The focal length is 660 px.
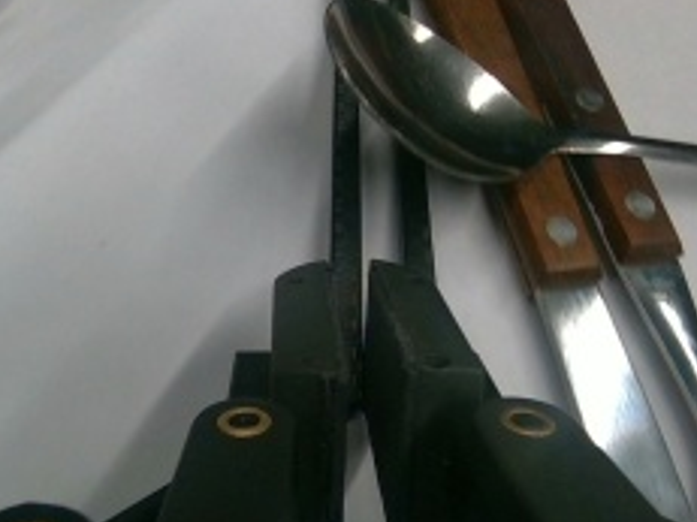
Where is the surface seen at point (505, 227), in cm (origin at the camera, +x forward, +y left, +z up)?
(13.6, -3.1, 0.7)

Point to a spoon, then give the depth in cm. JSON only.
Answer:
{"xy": [432, 101], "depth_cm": 11.5}

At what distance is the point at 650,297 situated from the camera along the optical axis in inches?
5.03

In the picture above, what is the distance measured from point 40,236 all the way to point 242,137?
4.6 cm

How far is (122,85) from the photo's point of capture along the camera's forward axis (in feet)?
0.461

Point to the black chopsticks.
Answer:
(345,95)

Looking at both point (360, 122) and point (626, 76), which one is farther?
point (626, 76)

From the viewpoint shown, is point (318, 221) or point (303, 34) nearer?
point (318, 221)

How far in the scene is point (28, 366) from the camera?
0.356ft

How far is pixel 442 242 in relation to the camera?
0.439 ft

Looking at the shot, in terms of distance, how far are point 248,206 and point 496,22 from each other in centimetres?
7.1

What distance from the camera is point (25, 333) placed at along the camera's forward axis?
111 mm

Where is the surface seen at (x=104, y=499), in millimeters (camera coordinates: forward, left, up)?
(100, 39, -38)

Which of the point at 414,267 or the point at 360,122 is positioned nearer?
the point at 414,267

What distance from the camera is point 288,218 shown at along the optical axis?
0.131 meters

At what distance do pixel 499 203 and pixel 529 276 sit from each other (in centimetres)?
1.7

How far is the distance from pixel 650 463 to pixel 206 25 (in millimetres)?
128

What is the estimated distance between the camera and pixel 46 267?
118mm

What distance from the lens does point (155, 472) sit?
10.4cm
